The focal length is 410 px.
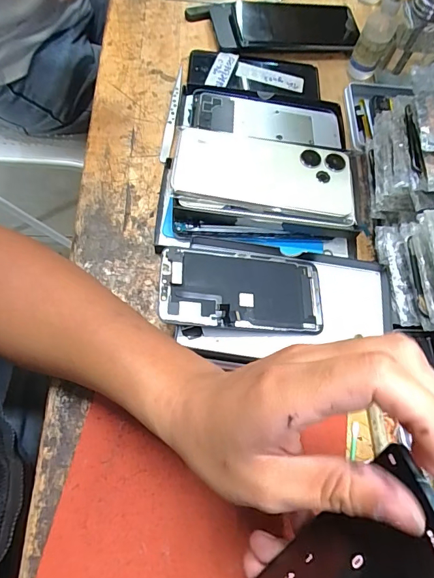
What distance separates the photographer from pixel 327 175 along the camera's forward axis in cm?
38.6

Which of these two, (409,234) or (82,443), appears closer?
(82,443)

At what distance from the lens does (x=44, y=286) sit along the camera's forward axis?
0.283 metres

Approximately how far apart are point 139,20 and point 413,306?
44.6 centimetres

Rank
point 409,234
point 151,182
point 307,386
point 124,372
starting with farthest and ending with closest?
point 151,182 → point 409,234 → point 124,372 → point 307,386

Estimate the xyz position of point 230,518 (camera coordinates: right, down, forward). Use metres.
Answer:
(0.009, 0.167, 0.299)

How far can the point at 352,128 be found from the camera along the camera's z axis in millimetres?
459

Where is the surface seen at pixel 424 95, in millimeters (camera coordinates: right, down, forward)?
(163, -152, 320)

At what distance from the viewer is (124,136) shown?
1.388ft

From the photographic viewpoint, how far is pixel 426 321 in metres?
0.323

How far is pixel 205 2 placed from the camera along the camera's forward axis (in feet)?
1.681

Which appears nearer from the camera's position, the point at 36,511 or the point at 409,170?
the point at 36,511

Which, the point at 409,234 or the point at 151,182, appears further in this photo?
the point at 151,182

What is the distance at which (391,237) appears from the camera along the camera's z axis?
1.158 feet

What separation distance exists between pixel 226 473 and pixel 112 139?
35.1 centimetres

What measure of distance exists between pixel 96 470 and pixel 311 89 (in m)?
0.441

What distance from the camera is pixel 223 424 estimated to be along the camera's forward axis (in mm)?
192

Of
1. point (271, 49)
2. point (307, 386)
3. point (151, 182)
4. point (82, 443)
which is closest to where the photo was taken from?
point (307, 386)

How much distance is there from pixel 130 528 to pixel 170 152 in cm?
32.6

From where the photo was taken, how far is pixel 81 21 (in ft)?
2.097

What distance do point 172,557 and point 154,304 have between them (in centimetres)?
19.0

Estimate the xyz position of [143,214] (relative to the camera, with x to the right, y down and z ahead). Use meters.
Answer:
(-0.071, -0.072, 0.392)
